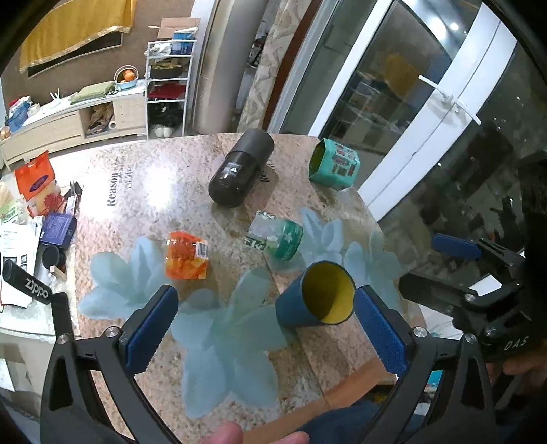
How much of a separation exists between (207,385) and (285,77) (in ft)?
5.658

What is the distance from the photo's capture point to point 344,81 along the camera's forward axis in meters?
0.840

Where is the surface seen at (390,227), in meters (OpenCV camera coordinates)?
(1.004, 0.005, 1.542)

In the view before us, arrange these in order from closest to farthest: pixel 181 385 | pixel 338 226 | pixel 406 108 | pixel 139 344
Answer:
pixel 139 344 → pixel 181 385 → pixel 338 226 → pixel 406 108

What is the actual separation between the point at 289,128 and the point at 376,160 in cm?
136.1

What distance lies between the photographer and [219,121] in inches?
60.43

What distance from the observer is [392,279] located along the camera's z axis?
1.344ft

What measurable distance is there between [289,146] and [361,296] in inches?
20.59

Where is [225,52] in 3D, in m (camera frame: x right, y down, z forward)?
(-0.296, -1.179, 1.031)

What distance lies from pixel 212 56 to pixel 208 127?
0.610 metres

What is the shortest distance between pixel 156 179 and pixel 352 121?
85.13 inches

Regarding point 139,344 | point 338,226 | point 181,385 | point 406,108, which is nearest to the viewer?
point 139,344

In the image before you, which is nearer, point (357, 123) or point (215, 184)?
point (215, 184)

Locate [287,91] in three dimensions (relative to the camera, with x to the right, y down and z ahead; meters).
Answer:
(0.138, -1.035, 1.355)

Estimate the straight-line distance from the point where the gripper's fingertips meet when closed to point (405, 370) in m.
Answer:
0.095

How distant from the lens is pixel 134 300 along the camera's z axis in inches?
9.55

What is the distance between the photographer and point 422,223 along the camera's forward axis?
4.306 ft

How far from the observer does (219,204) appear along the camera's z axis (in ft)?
1.189

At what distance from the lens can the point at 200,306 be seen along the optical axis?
0.273 m

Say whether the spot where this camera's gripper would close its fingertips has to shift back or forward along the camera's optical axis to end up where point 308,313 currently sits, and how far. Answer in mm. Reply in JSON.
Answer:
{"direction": "forward", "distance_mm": 68}

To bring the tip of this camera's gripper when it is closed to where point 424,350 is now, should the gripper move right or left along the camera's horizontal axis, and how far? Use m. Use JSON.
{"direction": "right", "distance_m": 0.058}

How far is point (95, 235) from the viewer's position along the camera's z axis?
0.870 feet

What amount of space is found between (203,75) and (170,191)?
1.360 metres

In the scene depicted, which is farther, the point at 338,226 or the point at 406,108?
the point at 406,108

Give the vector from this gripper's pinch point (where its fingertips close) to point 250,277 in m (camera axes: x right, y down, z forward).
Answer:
(-0.030, 0.045, 0.190)

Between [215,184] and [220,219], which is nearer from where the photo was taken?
[215,184]

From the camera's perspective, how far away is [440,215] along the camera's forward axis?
3.647ft
